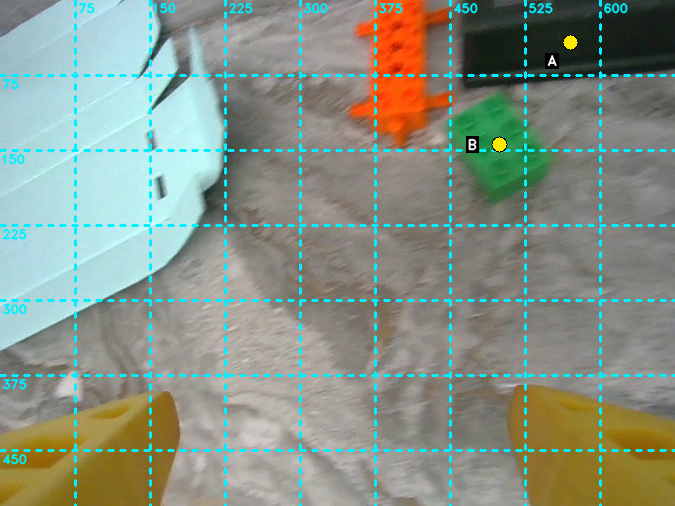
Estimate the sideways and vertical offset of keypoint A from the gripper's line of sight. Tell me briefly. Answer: Approximately 116 millimeters right and 80 millimeters up.
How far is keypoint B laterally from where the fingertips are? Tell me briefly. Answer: Roughly 79 millimeters right for keypoint B.
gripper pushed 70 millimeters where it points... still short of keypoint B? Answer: Yes
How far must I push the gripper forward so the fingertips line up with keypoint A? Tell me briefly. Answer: 162 millimeters forward.
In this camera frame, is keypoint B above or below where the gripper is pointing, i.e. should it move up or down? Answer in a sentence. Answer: Move up in the image.
